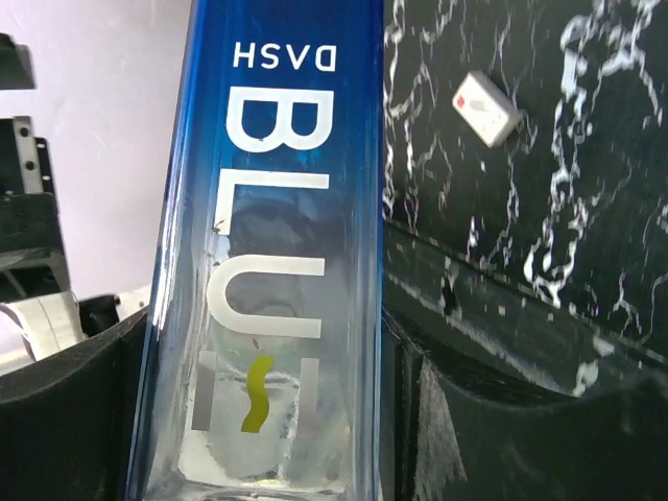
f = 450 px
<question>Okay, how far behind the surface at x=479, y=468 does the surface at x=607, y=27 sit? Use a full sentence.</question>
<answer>The camera's distance to the surface at x=607, y=27 is greater than its distance to the surface at x=479, y=468 by 9.7 in.</answer>
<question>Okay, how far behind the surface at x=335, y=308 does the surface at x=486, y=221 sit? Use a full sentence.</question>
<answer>The camera's distance to the surface at x=486, y=221 is greater than its distance to the surface at x=335, y=308 by 12.9 in.</answer>
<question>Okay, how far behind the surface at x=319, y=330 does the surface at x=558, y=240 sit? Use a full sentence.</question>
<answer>The camera's distance to the surface at x=558, y=240 is greater than its distance to the surface at x=319, y=330 by 10.7 in.</answer>
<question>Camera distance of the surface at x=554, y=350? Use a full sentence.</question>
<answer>The camera's distance to the surface at x=554, y=350 comes out to 16.1 in.</answer>
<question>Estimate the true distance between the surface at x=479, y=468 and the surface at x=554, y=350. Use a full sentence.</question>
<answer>Between the surface at x=479, y=468 and the surface at x=554, y=350, the distance is 15.4 in.</answer>
